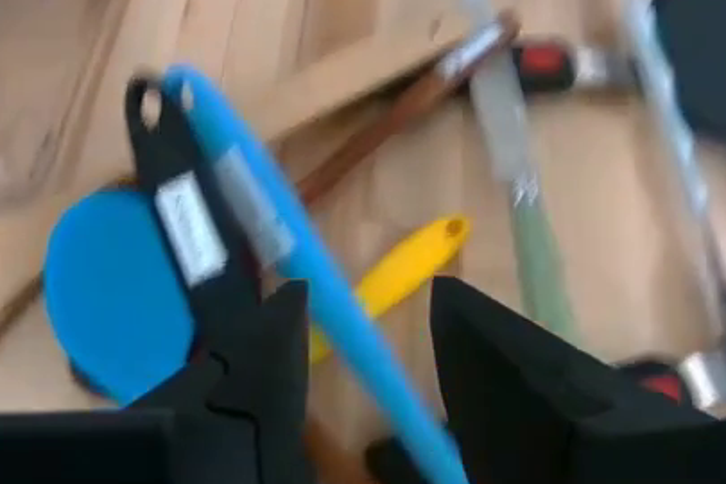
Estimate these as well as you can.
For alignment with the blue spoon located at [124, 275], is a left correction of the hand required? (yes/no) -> Yes
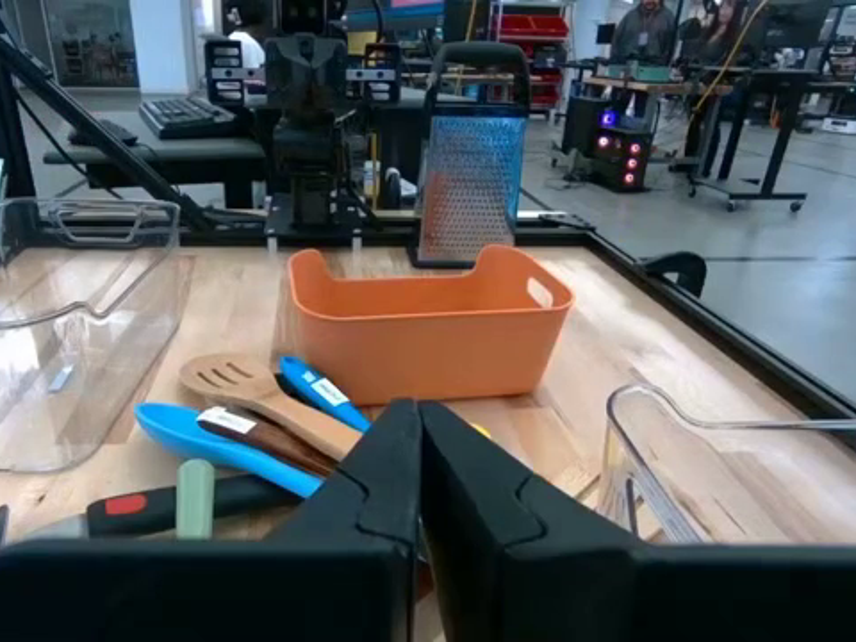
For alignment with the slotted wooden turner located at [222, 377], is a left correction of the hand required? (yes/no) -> Yes
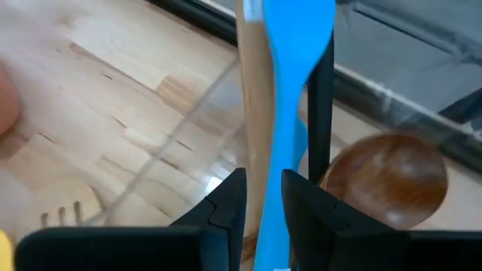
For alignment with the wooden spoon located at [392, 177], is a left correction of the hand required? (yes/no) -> No
